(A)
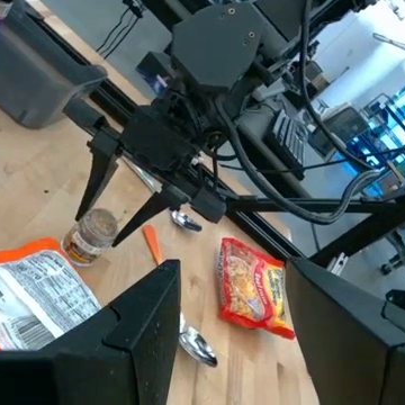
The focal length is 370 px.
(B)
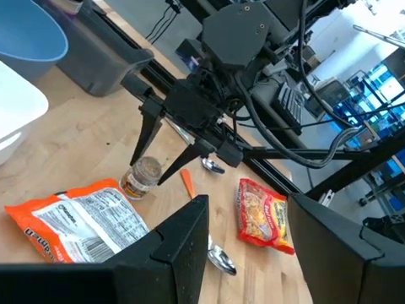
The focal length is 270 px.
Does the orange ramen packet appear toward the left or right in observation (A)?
left
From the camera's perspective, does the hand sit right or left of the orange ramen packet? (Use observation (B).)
right
